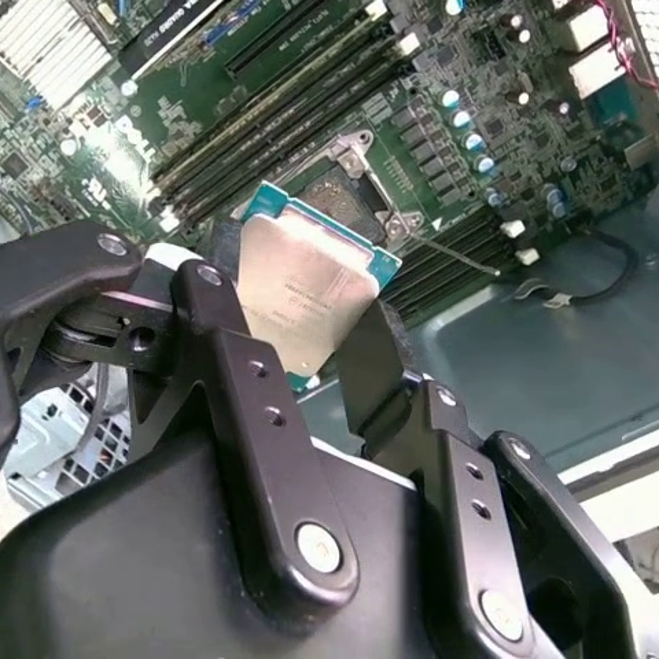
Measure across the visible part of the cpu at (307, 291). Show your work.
Actual size ≈ 4.1 cm
Endpoints: (239, 238), (352, 326)
Size in the image = √((352 - 239)² + (326 - 238)²) = 143 px
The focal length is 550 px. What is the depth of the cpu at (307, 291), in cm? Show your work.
Distance = focal length × actual size / size in the image = 550 × 4.1 / 143 = 15.8 cm
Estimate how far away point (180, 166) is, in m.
0.292
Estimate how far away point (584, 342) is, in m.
0.259
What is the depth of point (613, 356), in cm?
24.0
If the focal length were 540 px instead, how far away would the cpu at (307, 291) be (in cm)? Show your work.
Distance = focal length × actual size / size in the image = 540 × 4.1 / 143 = 15.5 cm
